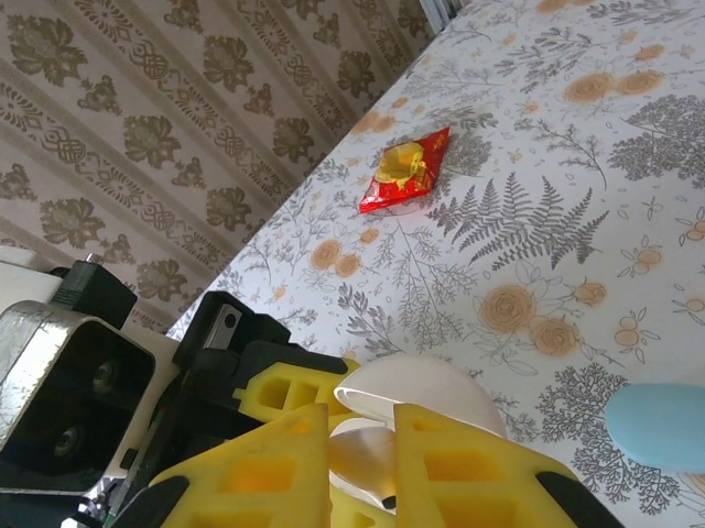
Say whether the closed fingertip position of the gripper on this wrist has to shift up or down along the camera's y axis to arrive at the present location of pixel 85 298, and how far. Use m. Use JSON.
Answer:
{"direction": "up", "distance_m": 0.026}

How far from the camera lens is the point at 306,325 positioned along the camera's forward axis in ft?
1.41

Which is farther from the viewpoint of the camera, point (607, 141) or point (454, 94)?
point (454, 94)

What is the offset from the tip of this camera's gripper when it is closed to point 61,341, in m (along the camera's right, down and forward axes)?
(-0.071, -0.017, 0.008)

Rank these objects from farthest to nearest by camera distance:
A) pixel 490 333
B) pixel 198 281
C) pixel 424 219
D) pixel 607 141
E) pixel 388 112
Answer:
pixel 198 281, pixel 388 112, pixel 424 219, pixel 607 141, pixel 490 333

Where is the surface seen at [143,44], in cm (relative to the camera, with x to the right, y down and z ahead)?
(-24.9, -25.8, 50.0)

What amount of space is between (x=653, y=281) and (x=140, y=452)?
0.996 feet

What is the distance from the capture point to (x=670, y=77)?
359 millimetres

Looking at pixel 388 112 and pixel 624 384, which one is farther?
pixel 388 112

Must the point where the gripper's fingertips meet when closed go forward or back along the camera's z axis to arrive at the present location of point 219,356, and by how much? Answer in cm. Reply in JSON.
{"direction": "forward", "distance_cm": 6.5}

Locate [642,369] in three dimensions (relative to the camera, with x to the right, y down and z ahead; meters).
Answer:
(0.171, 0.063, 0.254)

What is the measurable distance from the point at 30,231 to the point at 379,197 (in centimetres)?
41.9

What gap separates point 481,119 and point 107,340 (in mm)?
437

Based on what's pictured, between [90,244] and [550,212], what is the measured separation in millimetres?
539

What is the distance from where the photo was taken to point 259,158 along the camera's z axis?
2.063 feet

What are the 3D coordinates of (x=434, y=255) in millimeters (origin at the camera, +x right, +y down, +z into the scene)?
(71, -7, 390)

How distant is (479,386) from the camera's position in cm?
11.3

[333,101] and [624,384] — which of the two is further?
[333,101]

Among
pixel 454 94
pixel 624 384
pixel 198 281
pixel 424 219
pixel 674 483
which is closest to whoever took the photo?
pixel 674 483

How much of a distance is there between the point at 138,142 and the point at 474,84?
0.42 meters

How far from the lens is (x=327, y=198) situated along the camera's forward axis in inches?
21.06

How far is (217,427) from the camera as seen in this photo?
0.15m

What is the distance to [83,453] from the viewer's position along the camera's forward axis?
114 mm

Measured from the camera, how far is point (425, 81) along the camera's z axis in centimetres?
56.6

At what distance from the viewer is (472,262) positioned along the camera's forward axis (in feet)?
1.20

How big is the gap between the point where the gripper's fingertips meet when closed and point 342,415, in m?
0.04

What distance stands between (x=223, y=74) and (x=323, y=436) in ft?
1.91
